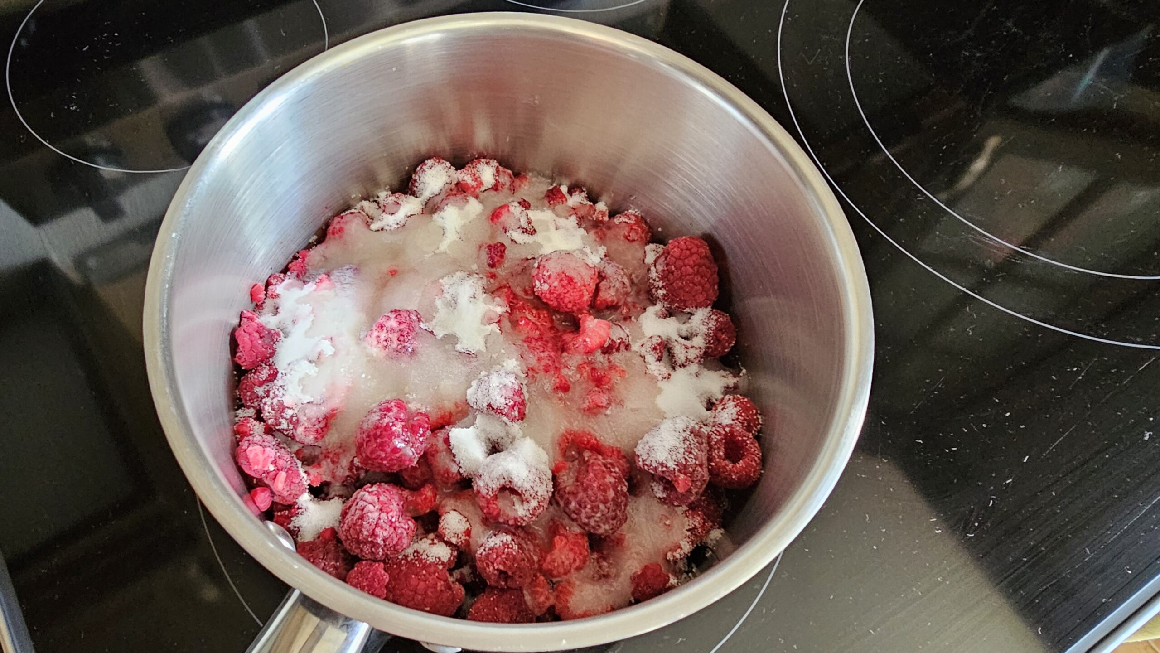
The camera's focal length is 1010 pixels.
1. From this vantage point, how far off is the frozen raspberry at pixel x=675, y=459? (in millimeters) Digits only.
250
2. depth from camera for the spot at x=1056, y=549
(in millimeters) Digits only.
261
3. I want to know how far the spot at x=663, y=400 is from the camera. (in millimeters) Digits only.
275
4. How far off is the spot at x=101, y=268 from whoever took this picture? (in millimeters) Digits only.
273
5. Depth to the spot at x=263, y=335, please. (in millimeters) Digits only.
270
